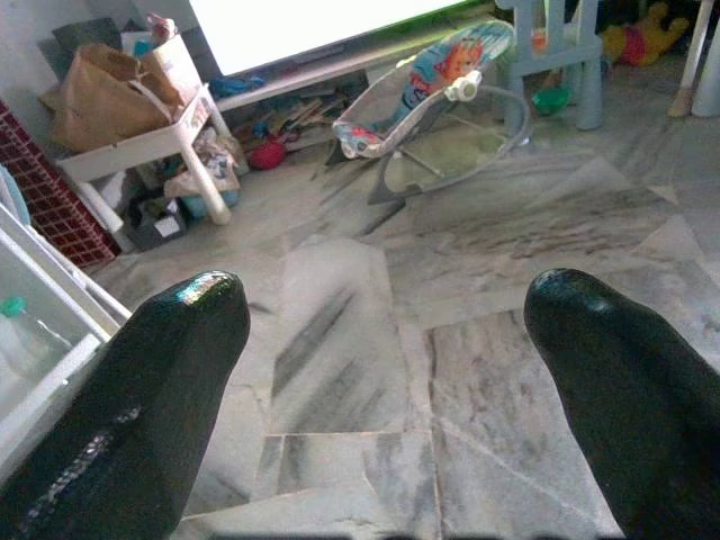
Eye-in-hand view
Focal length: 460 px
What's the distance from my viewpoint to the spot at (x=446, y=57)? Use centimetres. Roughly 158.8 centimetres.
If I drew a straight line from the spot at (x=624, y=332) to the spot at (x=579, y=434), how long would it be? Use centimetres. About 2.6 centimetres.
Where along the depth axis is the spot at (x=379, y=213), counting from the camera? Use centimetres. Close to 146.3 centimetres.
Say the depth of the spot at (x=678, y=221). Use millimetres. Somewhere near 1095 millimetres.
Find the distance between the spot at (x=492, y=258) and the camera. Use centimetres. 117.0 centimetres from the camera.
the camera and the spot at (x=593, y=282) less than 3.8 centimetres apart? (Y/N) N.
